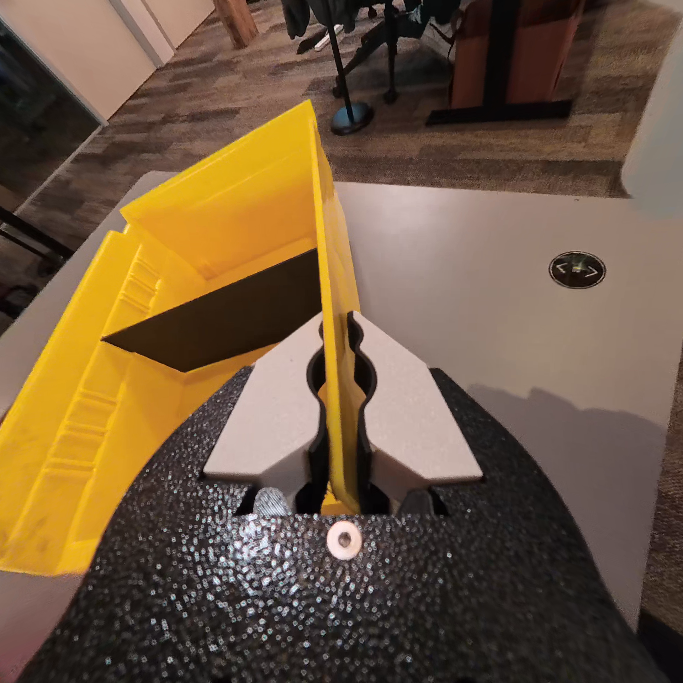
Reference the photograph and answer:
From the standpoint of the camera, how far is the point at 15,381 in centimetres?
38.8

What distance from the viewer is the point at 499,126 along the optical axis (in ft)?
3.990

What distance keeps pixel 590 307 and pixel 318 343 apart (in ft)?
0.698

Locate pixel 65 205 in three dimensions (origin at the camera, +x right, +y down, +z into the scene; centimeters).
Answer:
(-227.2, -111.8, 236.0)

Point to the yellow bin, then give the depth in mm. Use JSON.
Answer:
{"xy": [221, 229], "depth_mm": 297}

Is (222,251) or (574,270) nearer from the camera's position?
(574,270)

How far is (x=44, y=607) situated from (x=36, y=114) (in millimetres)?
4126

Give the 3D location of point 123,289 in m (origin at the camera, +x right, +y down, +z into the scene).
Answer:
(-0.192, -0.046, 0.252)

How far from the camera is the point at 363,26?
199.9 centimetres

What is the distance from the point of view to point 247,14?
246.8cm

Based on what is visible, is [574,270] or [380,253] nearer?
[574,270]

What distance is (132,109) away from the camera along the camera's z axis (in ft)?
9.429

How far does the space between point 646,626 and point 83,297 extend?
586mm

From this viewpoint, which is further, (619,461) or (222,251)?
(222,251)

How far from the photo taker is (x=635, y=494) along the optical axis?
15.8cm

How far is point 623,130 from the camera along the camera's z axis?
40.18 inches

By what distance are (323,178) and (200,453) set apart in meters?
0.181

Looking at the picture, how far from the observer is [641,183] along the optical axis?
3.06 inches

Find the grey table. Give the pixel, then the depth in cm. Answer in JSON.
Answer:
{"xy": [480, 295], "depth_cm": 23.4}
